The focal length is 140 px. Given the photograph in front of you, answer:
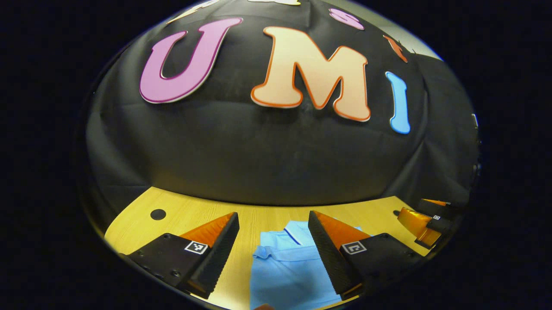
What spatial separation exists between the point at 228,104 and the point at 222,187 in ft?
0.790

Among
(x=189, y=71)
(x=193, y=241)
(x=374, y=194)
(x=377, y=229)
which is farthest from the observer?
(x=374, y=194)

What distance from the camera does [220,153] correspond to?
12.15 inches

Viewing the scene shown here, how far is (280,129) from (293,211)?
26.6 centimetres

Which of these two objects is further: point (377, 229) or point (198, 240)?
point (377, 229)

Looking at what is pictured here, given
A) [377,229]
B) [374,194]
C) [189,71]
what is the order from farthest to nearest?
[374,194]
[377,229]
[189,71]

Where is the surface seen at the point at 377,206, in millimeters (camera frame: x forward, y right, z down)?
(390, 385, 212)

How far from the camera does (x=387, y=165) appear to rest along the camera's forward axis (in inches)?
15.33

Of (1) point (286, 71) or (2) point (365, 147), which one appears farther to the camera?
(2) point (365, 147)

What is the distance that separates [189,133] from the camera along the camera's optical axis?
277 mm

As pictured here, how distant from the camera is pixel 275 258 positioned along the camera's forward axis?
0.660 ft

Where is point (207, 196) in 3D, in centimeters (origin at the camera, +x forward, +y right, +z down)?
(35.7, -20.3, 13.1)

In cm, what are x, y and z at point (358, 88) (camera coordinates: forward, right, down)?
(28.2, 22.2, -21.1)

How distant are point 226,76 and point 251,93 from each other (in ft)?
0.254

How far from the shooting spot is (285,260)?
0.199 m

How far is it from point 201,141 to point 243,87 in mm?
169

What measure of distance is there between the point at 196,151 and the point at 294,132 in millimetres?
243

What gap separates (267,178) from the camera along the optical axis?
0.351m

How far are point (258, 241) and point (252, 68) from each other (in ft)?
1.433

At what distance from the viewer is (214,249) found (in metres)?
0.067

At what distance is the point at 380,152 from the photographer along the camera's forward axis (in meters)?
0.361

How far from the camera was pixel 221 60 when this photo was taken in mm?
218

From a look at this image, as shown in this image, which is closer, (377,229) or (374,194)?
(377,229)
